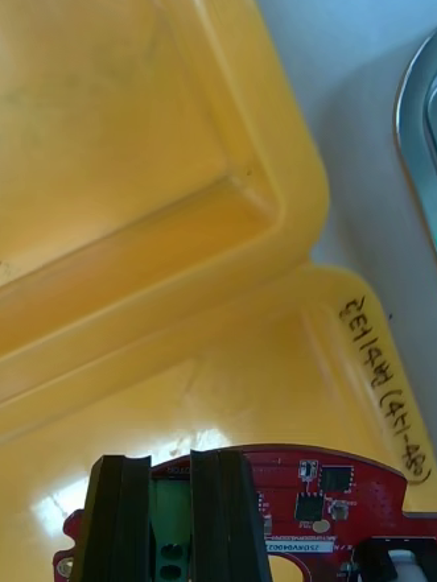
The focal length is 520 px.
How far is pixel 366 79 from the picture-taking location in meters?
0.214

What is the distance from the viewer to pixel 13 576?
11.51 inches

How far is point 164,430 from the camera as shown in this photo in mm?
268

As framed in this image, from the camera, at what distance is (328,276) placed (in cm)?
17.2

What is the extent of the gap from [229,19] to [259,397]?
0.184 metres

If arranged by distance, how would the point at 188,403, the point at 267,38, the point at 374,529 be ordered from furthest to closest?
the point at 188,403 > the point at 267,38 > the point at 374,529

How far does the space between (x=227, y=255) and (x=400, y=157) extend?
0.278 ft

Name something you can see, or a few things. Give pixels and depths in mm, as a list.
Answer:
- board (314, 503): 115 mm

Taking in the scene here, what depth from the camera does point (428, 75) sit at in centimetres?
18.6

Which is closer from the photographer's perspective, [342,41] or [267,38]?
[267,38]

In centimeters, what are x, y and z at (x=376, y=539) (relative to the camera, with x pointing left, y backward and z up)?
(-3.3, -11.9, -5.2)

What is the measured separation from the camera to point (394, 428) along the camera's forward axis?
200mm

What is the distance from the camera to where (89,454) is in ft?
0.878

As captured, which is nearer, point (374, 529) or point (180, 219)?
point (374, 529)

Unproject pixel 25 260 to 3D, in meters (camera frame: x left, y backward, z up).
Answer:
(0.085, -0.223, 0.013)

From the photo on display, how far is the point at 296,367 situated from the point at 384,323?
8.9 centimetres

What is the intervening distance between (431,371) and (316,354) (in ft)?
0.207

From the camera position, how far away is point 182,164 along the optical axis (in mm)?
215
